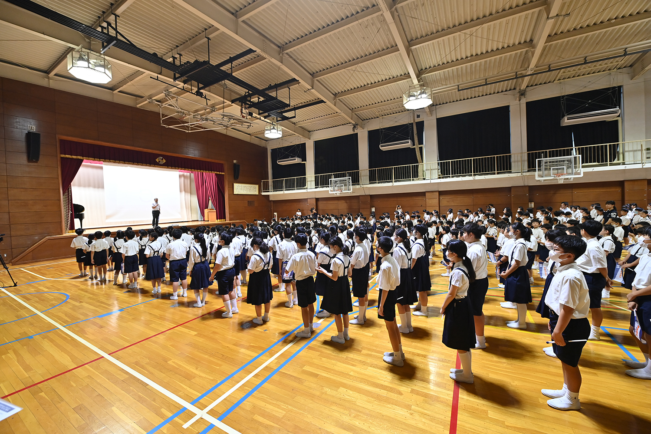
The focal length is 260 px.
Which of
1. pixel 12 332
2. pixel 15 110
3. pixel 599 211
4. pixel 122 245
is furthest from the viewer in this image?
pixel 15 110

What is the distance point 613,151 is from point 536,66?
543cm

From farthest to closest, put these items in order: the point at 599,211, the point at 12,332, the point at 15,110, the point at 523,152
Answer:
the point at 523,152, the point at 15,110, the point at 599,211, the point at 12,332

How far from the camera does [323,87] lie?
1239 cm

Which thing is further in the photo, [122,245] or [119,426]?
[122,245]

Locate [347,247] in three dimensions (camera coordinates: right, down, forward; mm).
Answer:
(352, 491, 4164)

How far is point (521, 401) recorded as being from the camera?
2.54 meters

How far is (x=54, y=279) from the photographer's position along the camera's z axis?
7742mm

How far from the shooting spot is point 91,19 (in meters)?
7.57

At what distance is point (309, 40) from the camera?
343 inches

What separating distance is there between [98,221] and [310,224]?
12812 mm

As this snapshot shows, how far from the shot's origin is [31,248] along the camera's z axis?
993 cm

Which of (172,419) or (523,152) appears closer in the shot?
(172,419)

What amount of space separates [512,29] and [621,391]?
10572mm

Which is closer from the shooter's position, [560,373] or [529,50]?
[560,373]

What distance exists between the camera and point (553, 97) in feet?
41.0

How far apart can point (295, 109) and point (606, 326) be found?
13247 millimetres

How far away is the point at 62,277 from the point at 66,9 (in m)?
7.69

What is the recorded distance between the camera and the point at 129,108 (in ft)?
41.7

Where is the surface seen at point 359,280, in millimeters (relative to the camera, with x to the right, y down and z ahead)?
(544, 1014, 4141)

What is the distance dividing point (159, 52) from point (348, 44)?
681 centimetres

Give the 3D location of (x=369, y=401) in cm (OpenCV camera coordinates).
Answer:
(45, 187, 262)

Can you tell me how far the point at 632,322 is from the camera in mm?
3070
